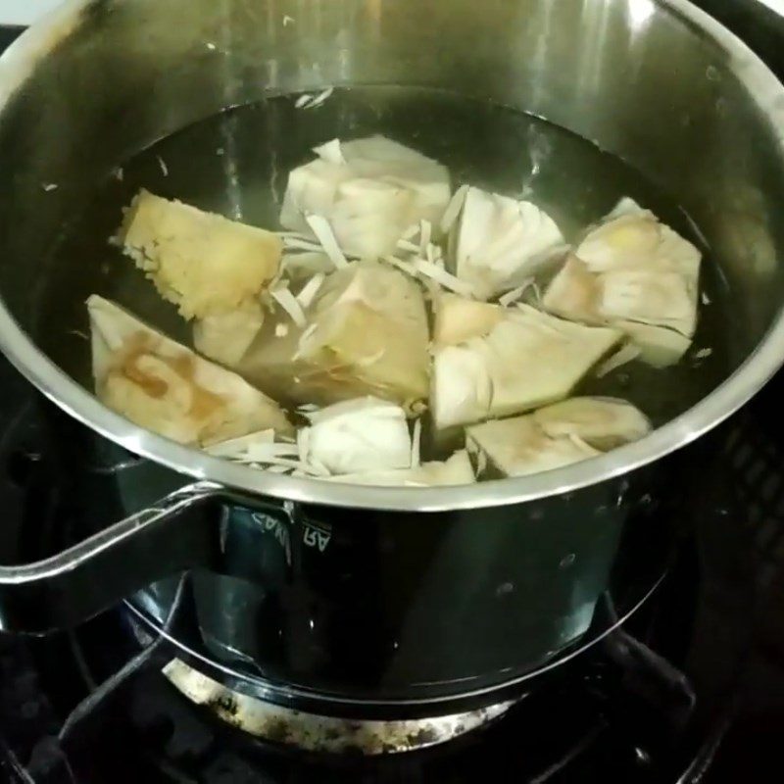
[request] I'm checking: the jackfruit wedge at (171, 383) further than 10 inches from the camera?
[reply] yep
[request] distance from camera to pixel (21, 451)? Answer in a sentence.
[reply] In this image, the depth of pixel (21, 451) is roughly 21 inches.
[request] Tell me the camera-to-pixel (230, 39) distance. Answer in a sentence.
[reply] From where the picture was taken, pixel (230, 39) is about 23 inches away.
